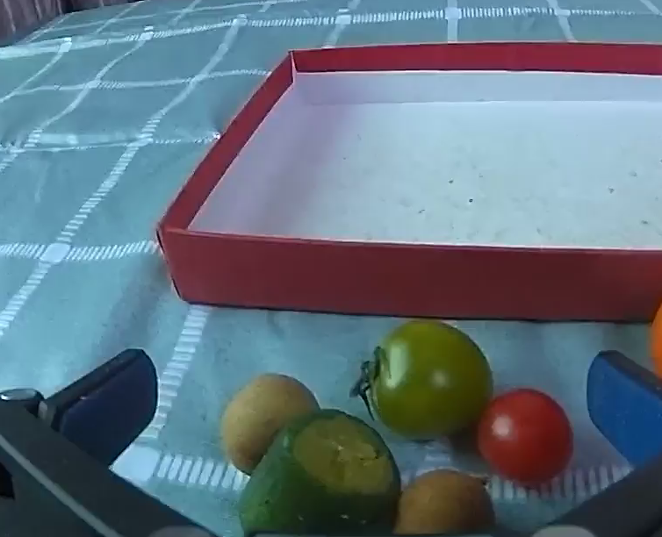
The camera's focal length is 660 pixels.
The shallow red box at x=567, y=279 — depth in centimeters?
19.9 cm
Is the cut green citrus at x=322, y=474 in excess of 9 cm from the lens? True or false?
true
Which has the lower depth value, pixel x=65, y=175 or pixel x=521, y=497?
pixel x=521, y=497
Find out if the green tomato at x=432, y=381 is farther than 7.5 cm from the camera
True or false?
true
Tell me how far it is between the green tomato at x=432, y=381 and the cut green citrus at x=322, y=474. [centimeters]
4.4 cm
Now determine: pixel x=611, y=332 or pixel x=568, y=443, which is farther from the camera?
pixel x=611, y=332
Who's closer to the camera, pixel x=197, y=507 or pixel x=649, y=119?
pixel x=197, y=507
Depth reading at pixel x=69, y=189 in centimeters?
33.1 cm
